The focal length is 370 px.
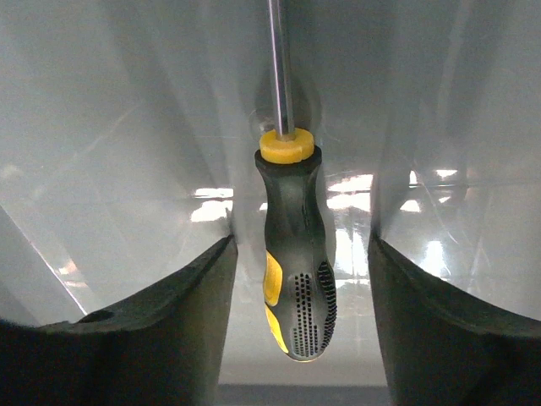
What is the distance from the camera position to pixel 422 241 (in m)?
0.142

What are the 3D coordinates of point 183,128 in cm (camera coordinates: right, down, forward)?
(-2.9, -2.5, 12.5)

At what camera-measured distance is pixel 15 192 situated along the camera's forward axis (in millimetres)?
154

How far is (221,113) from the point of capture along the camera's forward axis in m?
0.120

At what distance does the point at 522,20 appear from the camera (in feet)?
0.294

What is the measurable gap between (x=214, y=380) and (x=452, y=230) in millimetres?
102

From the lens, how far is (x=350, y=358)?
0.203m

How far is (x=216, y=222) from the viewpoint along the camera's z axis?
15.1 cm

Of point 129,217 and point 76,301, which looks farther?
point 76,301

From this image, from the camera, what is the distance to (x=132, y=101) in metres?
0.122

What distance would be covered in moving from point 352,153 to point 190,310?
0.234 ft

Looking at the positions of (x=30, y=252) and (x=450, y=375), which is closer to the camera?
(x=450, y=375)

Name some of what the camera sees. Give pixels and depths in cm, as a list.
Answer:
- screwdriver [296, 255]: 12.5 cm

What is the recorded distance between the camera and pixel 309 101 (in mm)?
113

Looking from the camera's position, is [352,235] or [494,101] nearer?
[494,101]

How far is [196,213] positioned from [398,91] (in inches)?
3.48

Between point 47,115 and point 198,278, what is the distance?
0.262 feet

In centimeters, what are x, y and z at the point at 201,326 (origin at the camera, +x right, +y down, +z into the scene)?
(-1.8, 3.3, 10.0)
